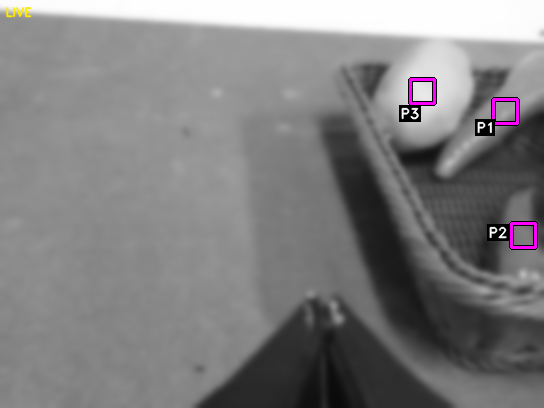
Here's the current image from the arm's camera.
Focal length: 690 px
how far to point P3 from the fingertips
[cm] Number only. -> 33.7
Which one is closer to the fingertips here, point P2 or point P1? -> point P2
